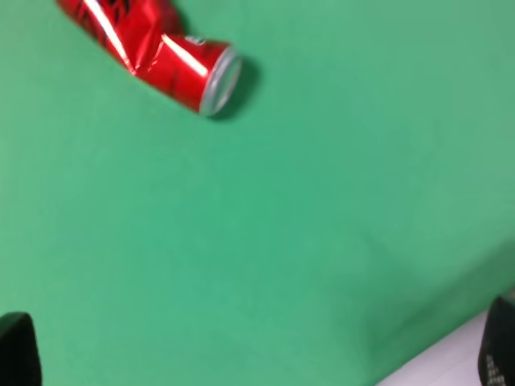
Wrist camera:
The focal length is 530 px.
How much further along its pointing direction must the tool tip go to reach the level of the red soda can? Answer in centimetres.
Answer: 28.7 centimeters
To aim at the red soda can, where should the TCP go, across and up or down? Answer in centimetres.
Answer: 3.4 centimeters to the left; 2.2 centimeters up
